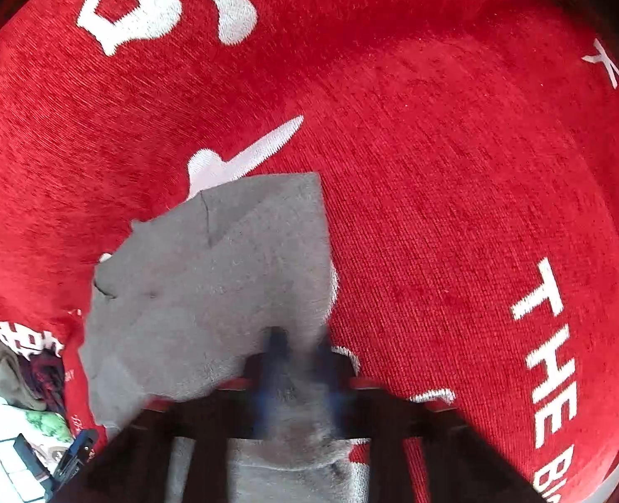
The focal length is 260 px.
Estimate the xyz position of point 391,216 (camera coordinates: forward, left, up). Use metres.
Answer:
(0.131, -0.043, 0.019)

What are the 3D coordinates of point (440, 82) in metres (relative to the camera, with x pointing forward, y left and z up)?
(0.130, -0.089, 0.116)

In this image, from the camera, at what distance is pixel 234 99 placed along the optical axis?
15.8 centimetres

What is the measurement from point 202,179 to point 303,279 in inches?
5.12

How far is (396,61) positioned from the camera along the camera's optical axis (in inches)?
5.60

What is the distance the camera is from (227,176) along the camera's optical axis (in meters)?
0.19

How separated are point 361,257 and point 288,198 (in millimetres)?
52

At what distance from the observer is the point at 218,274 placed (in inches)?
6.42

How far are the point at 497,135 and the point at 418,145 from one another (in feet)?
0.18

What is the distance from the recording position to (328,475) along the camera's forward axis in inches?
4.27

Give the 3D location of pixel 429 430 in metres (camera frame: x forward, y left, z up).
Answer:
(0.064, -0.042, -0.059)

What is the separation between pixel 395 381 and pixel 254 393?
77 mm

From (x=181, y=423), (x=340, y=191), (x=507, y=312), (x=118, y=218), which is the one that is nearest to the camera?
(x=181, y=423)

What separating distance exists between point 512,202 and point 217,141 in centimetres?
20.6

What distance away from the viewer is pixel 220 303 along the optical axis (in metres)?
0.16

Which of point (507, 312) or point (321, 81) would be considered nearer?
point (507, 312)

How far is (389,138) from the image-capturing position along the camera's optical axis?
139mm

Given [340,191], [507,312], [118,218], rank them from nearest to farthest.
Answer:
[507,312] < [340,191] < [118,218]

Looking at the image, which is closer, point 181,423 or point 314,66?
point 181,423

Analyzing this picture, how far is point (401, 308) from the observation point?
12.1cm

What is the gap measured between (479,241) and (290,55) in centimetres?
16.5

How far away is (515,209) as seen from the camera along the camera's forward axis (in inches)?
4.10
